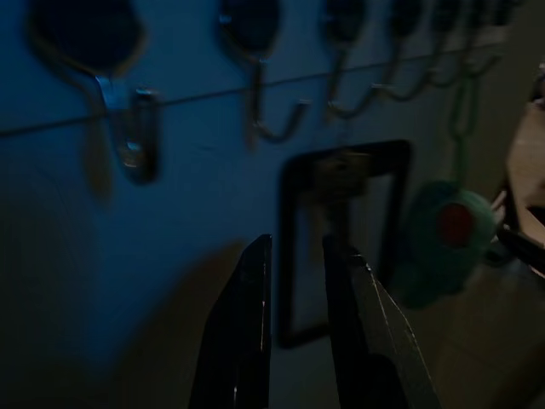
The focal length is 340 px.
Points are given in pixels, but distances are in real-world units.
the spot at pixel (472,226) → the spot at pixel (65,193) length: 232 mm
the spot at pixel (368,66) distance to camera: 141 mm
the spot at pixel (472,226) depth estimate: 225 mm
